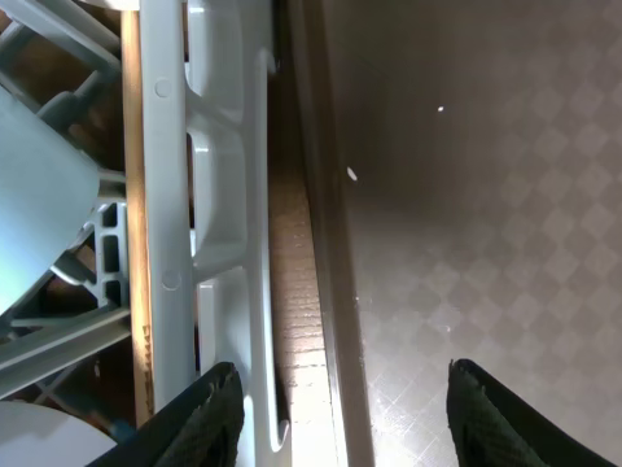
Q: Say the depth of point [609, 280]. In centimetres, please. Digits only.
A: 17.5
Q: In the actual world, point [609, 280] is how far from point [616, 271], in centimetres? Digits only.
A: 0.5
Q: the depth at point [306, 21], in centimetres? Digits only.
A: 18.1
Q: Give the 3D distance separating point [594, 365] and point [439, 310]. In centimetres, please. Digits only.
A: 7.3
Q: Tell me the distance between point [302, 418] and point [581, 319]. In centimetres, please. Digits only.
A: 13.0
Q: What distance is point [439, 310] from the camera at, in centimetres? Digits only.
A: 18.0
